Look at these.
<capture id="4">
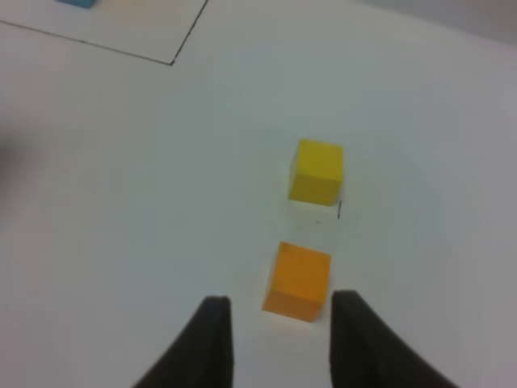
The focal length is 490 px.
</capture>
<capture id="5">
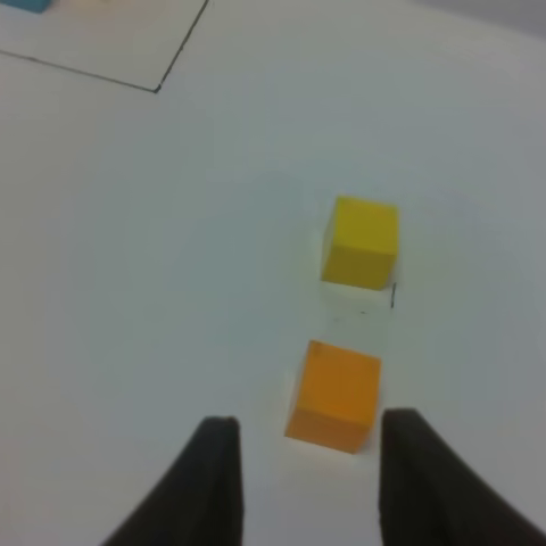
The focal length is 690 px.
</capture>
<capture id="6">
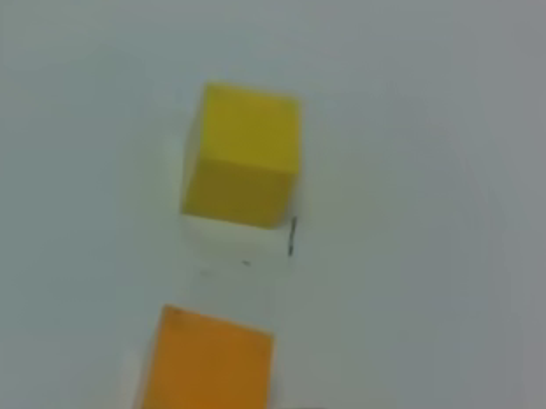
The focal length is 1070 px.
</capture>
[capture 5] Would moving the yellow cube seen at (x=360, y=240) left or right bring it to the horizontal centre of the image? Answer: left
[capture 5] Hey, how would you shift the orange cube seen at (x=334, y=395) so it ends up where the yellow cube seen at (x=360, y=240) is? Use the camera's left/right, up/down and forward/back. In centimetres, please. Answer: right: 2.0, up: 8.2 and forward: 6.3
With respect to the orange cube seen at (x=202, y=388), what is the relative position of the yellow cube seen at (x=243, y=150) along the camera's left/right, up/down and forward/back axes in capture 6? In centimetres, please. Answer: right: 2.1, up: 8.2 and forward: 6.3
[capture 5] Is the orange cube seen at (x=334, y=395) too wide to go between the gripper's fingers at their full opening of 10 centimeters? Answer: No
